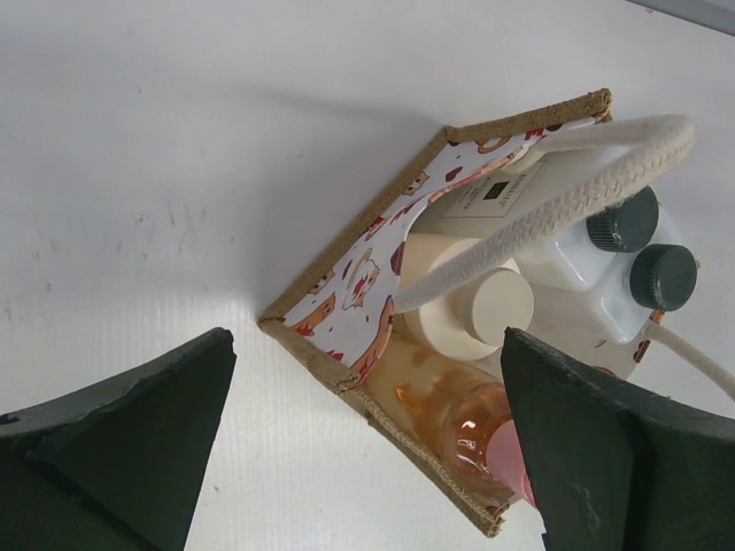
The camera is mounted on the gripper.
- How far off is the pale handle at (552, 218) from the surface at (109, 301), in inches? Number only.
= 11.0
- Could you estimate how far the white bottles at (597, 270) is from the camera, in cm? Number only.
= 23.1
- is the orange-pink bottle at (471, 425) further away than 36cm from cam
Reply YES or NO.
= NO
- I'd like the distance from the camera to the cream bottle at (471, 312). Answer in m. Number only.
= 0.218
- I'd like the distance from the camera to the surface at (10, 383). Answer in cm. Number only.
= 27.7
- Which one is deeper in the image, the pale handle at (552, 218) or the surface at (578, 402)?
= pale handle at (552, 218)
